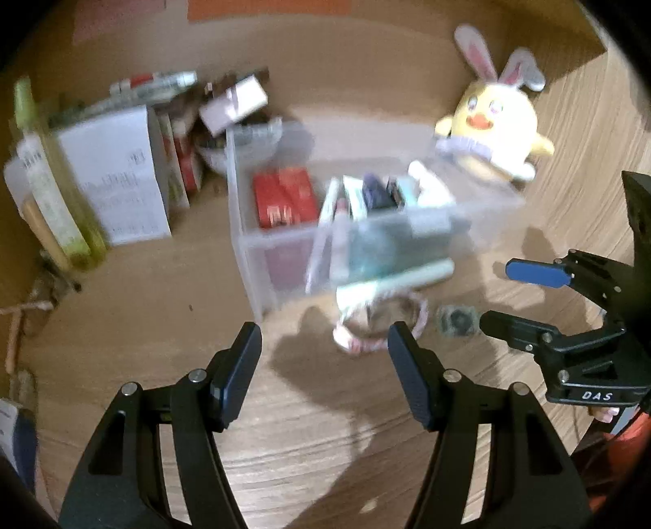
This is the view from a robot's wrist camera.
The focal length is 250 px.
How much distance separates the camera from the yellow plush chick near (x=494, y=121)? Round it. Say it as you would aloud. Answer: twenty-six centimetres
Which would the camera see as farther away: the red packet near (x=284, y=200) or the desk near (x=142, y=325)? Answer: the red packet
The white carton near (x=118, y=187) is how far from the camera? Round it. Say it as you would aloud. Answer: sixteen centimetres
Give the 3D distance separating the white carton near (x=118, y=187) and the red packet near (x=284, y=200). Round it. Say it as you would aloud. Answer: seventeen centimetres
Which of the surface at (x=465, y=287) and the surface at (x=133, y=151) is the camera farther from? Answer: the surface at (x=465, y=287)
